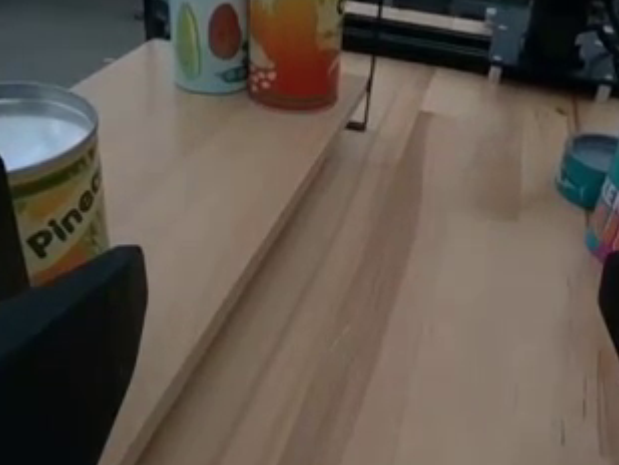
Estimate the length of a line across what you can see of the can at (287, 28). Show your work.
True size ≈ 6.1 cm
Endpoints: (252, 28), (342, 29)
Size in the image = √((342 − 252)² + (29 − 28)²) = 90 px
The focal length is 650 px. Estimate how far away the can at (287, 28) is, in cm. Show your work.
Distance from the camera = focal length × true size / size in the image = 650 × 6.1 / 90 = 44.1 cm
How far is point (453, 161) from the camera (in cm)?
50.8
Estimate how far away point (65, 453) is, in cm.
8.0
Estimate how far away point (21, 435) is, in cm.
7.0
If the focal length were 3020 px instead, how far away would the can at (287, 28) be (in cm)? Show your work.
Distance from the camera = focal length × true size / size in the image = 3020 × 6.1 / 90 = 204.7 cm
